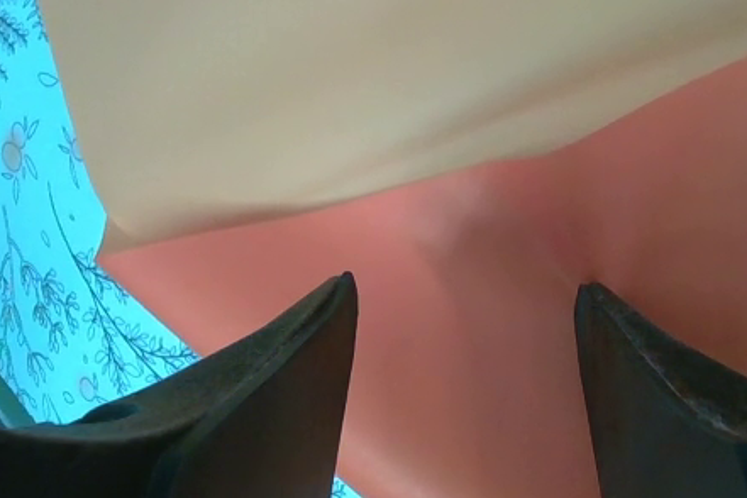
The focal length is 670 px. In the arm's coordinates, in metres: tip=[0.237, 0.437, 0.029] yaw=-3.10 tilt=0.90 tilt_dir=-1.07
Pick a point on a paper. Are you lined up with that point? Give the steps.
Paper: pixel (436, 11)
Where the gripper would land if it went straight down: (487, 287)
Error right in the image ≈ -0.015 m
Error up in the image ≈ 0.067 m
Image right, in the arm's axes = (cos(yaw), sin(yaw)) = (cos(-3.10), sin(-3.10)) = (-0.999, -0.042)
Image up, in the arm's axes = (-sin(yaw), cos(yaw)) = (0.042, -0.999)
Move = error right × image right + error up × image up = -0.015 × (-0.999, -0.042) + 0.067 × (0.042, -0.999) = (0.018, -0.066) m
New position = tip + move = (0.237, 0.437) + (0.018, -0.066) = (0.255, 0.371) m
Distance to move = √(0.018² + (-0.066)²) = 0.068 m
Lined up (within 0.02 m)? 0.068 ≥ 0.02, so no
